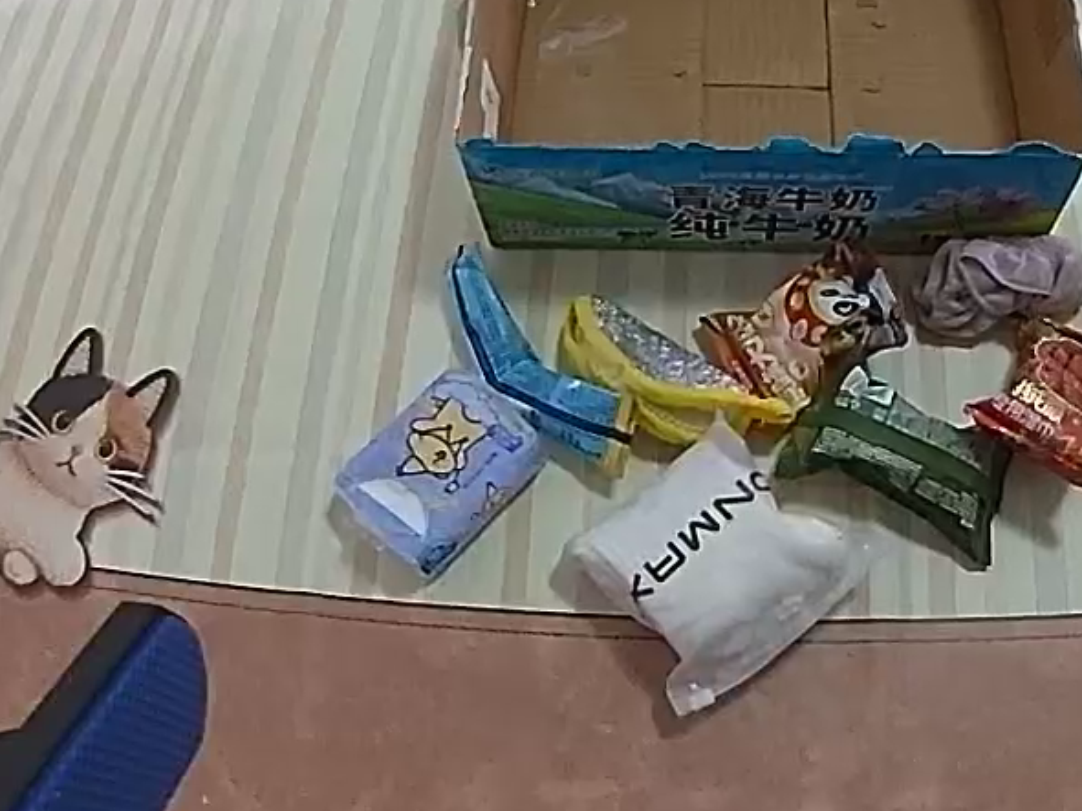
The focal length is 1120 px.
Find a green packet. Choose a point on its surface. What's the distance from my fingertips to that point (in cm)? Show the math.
Where the fingertips would meet: pixel (659, 551), depth ~ 13.1 cm
Green packet: pixel (894, 453), depth ~ 54.0 cm
Forward = object depth - fingertip depth = 54.0 - 13.1 = 40.9 cm
Right of the fingertips ~ 11.5 cm
Down from the fingertips ~ 6.1 cm
Straight-line distance = sqrt(forward**2 + right**2 + down**2) = sqrt(40.9**2 + 11.5**2 + 6.1**2) = 42.9 cm
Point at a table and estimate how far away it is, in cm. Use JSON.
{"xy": [473, 791], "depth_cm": 46.6}
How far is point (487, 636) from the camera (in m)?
0.503
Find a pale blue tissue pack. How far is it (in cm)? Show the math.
Location: (438, 464)
Edges: (371, 541), (511, 402)
Size in the image = sqrt((511 - 371)**2 + (541 - 402)**2) = 197 px
Real size ~ 9.8 cm
Distance from the camera = focal length * real size / size in the image = 1120 * 9.8 / 197 = 55.7 cm
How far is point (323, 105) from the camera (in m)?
0.656
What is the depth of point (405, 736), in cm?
47.9
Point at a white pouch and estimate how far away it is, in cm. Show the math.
Location: (722, 572)
Edges: (657, 478), (790, 646)
Size in the image = sqrt((790 - 657)**2 + (646 - 478)**2) = 214 px
Real size ~ 10.2 cm
Distance from the camera = focal length * real size / size in the image = 1120 * 10.2 / 214 = 53.4 cm
